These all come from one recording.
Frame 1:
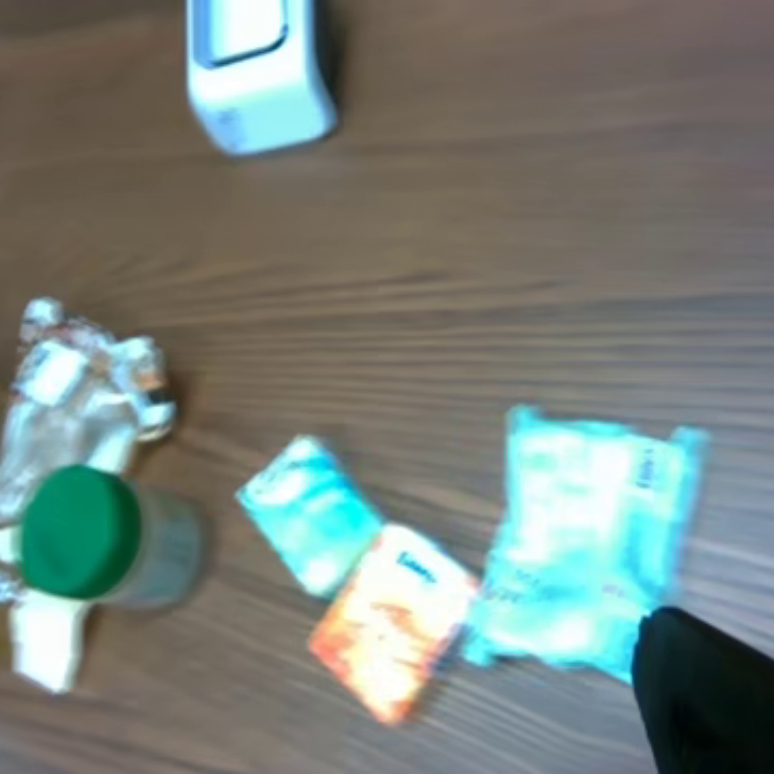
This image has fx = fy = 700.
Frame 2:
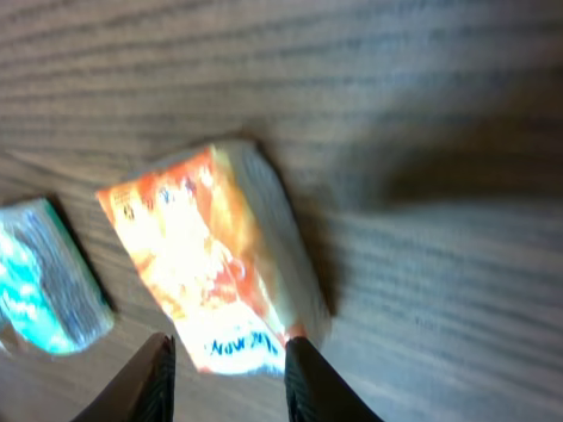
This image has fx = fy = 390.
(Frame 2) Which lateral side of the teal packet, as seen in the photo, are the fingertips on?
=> Right.
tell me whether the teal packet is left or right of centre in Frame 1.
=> Right.
